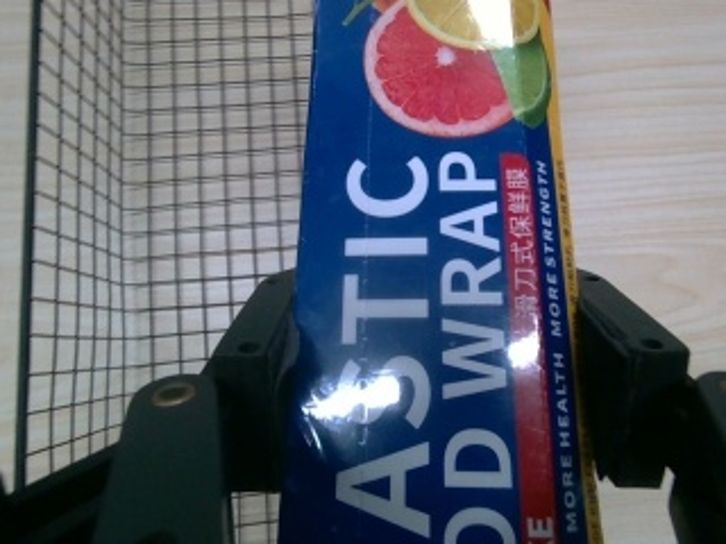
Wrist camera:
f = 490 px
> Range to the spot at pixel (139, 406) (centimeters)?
Somewhere near 6.5 centimeters.
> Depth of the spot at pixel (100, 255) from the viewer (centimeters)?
It's 24.3 centimeters away.
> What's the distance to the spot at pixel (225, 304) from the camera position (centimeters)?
24.3 centimeters, roughly.
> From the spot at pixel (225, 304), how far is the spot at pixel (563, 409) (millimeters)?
They're about 194 millimeters apart.
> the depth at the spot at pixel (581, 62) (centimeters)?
It's about 27.0 centimeters away.
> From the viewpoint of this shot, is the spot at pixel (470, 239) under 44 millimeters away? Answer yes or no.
no
